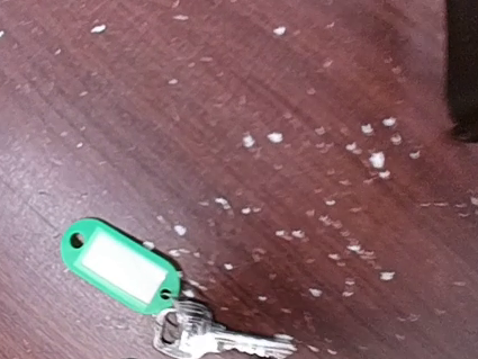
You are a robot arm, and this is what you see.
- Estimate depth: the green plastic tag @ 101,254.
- 137 millimeters, roughly.
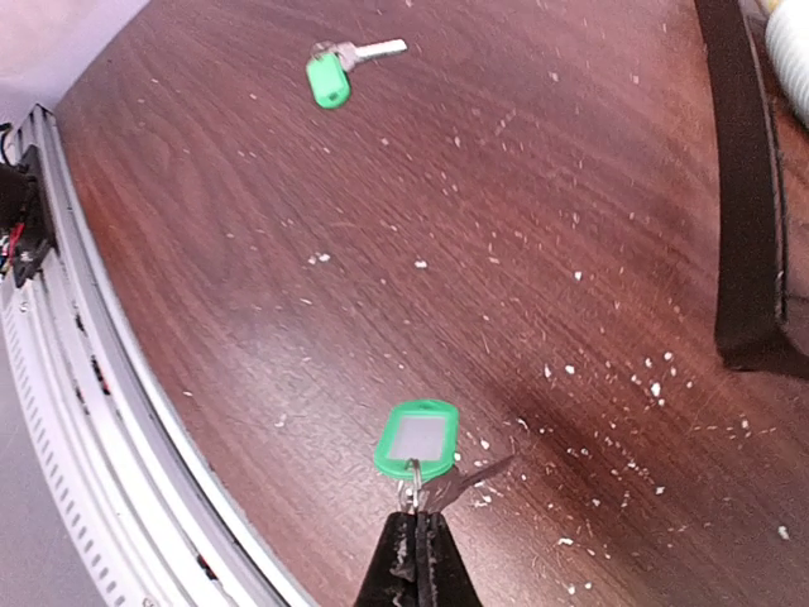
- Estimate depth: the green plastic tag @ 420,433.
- 119 millimeters, roughly.
